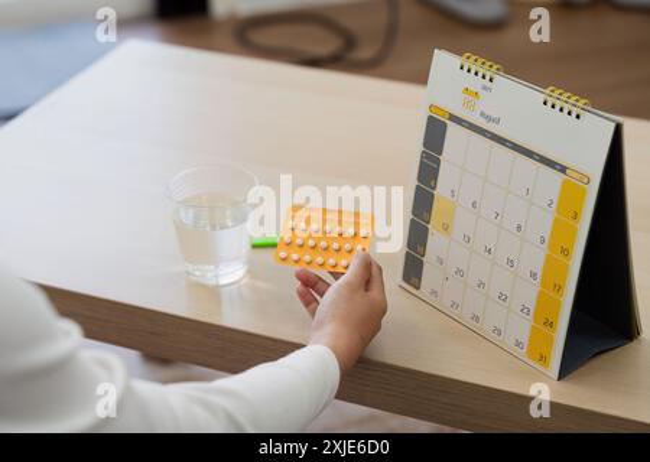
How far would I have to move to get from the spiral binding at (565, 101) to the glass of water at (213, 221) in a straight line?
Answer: 30.2 cm.
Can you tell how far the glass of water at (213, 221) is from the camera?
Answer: 114.4 cm.
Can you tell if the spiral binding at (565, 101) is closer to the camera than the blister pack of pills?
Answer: Yep.
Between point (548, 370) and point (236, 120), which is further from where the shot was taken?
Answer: Point (236, 120).
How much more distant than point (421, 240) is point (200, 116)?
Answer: 24.8 cm.
